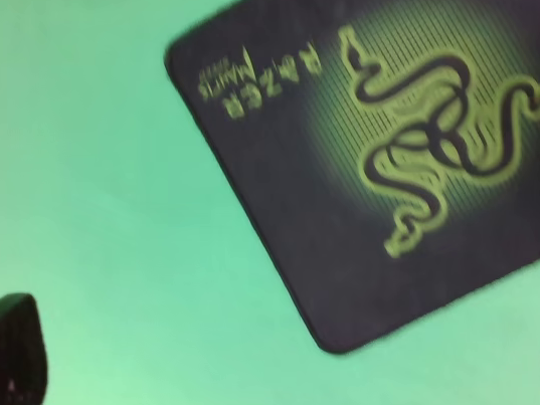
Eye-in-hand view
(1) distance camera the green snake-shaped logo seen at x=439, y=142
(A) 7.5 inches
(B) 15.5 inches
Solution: (B) 15.5 inches
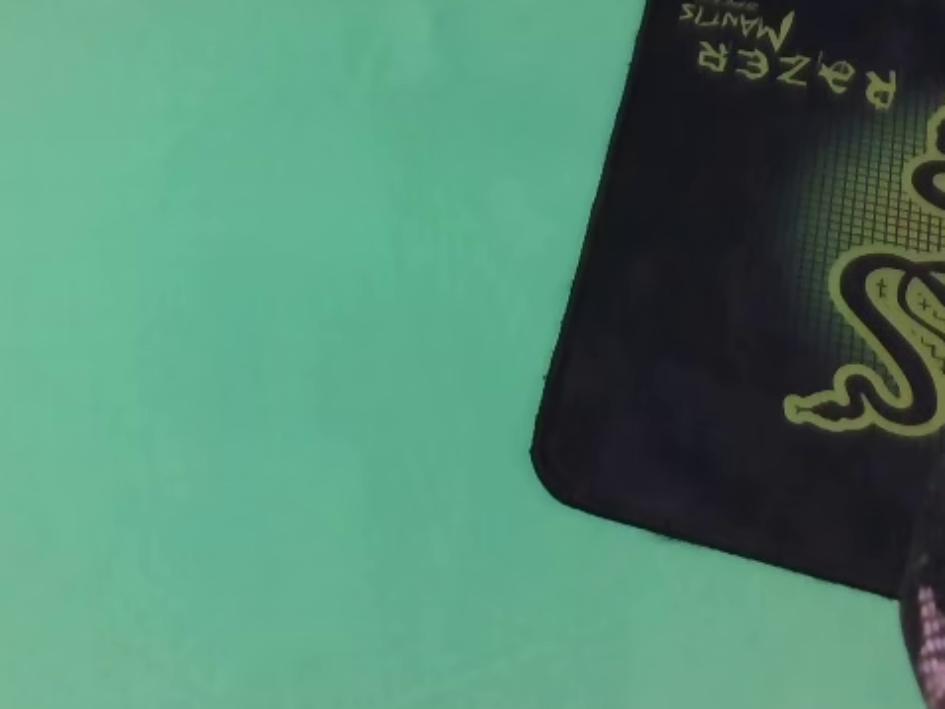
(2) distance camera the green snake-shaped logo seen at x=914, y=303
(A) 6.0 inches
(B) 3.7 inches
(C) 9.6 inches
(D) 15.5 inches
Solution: (D) 15.5 inches
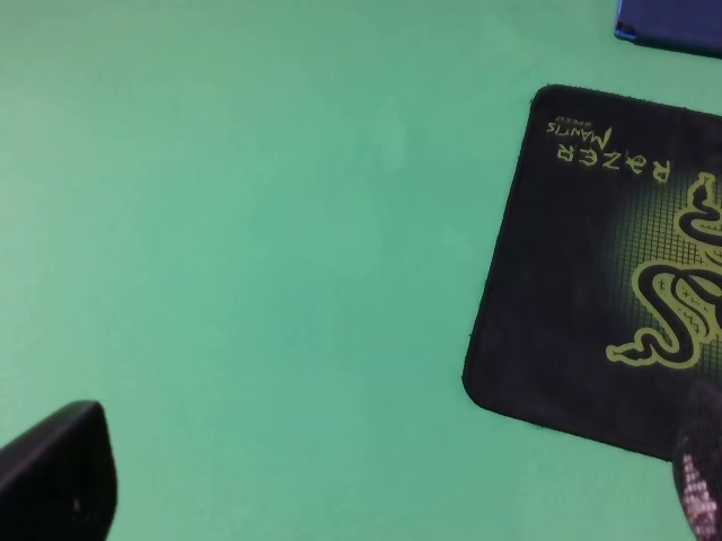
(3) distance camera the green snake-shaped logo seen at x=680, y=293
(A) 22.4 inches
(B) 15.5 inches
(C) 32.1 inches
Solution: (B) 15.5 inches
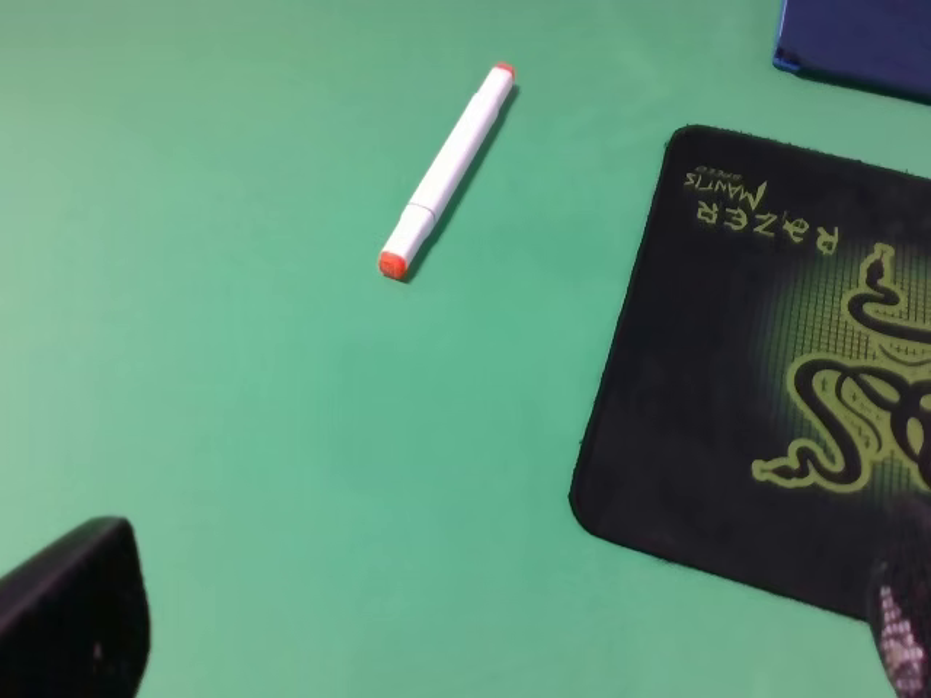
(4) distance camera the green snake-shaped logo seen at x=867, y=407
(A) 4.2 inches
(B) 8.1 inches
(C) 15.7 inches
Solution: (C) 15.7 inches
